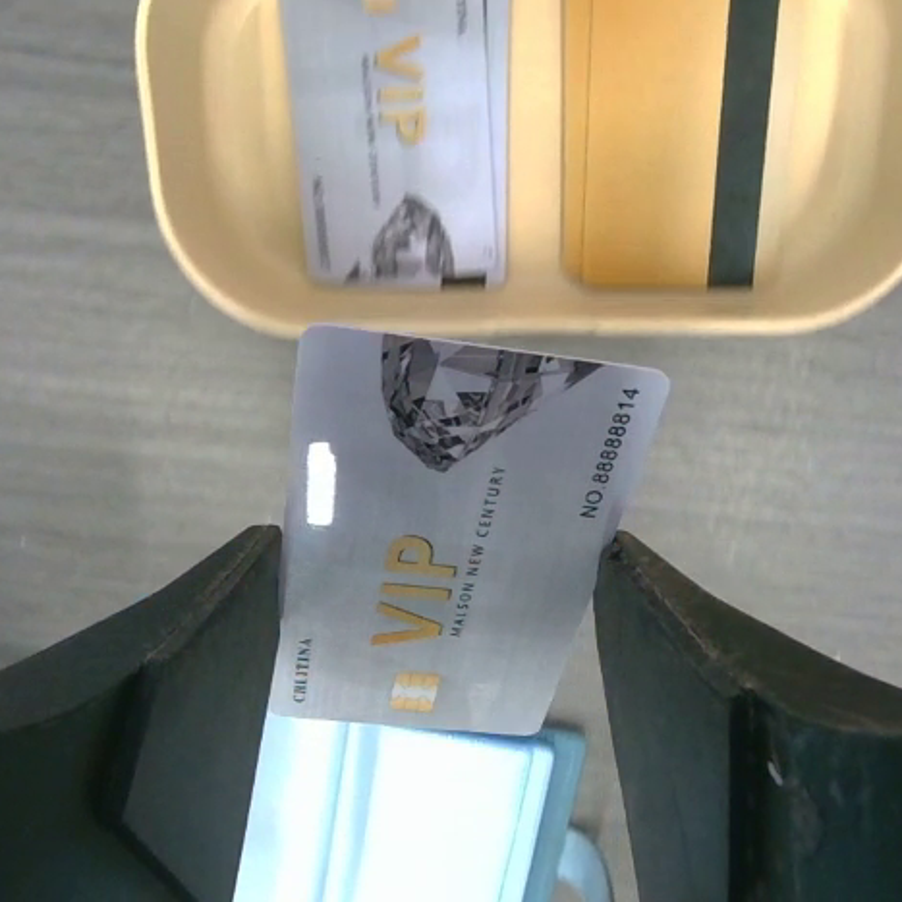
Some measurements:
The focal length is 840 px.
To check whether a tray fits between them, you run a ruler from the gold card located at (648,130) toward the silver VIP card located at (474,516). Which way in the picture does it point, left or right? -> left
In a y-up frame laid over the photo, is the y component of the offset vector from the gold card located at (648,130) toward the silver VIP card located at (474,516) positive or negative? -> negative
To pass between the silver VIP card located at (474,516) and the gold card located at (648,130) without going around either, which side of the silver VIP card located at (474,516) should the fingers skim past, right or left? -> right
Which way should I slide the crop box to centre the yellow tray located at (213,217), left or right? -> left
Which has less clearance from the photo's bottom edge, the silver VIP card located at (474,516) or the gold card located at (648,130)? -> the silver VIP card
